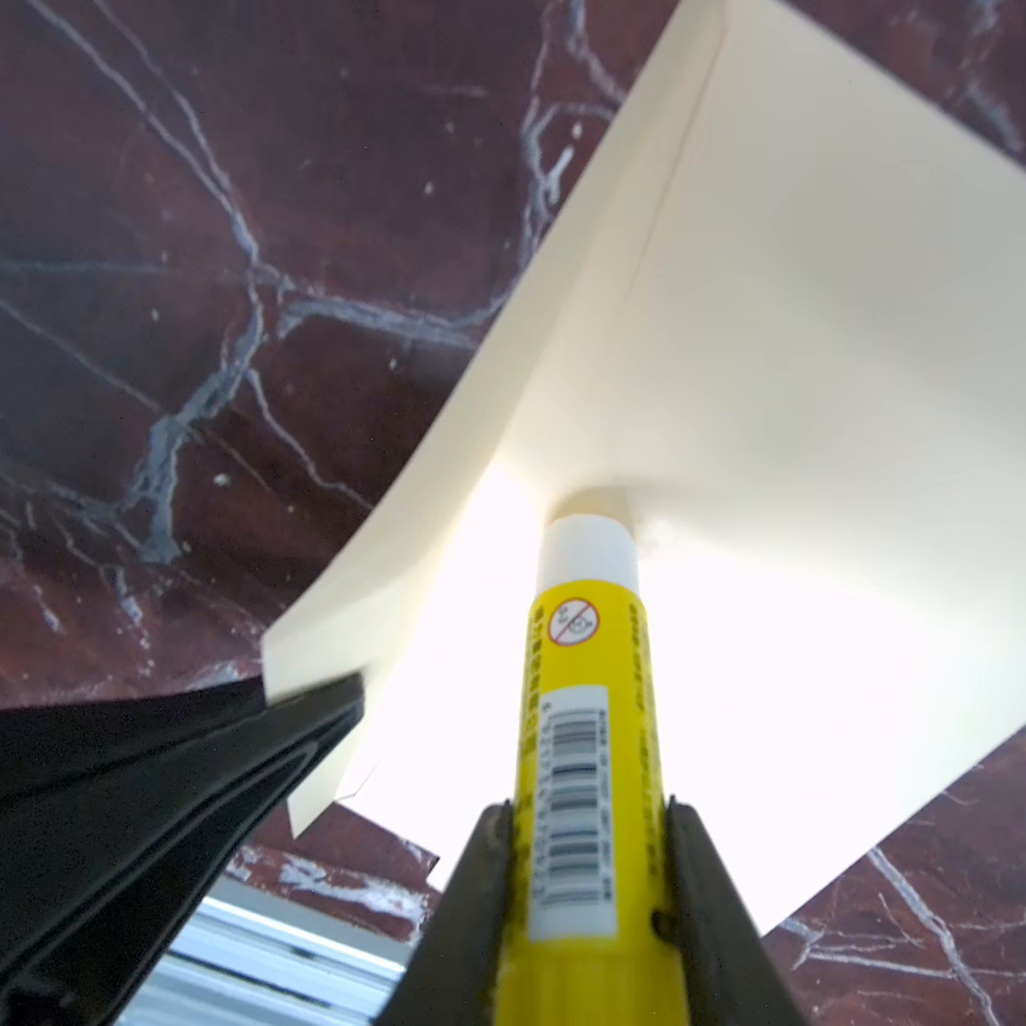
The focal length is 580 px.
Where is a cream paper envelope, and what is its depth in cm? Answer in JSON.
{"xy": [829, 350], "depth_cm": 11.7}
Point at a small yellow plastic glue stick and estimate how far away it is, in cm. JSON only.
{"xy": [590, 967], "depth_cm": 6.5}
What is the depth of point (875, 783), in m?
0.167
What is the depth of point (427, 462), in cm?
13.2
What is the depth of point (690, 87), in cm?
10.0
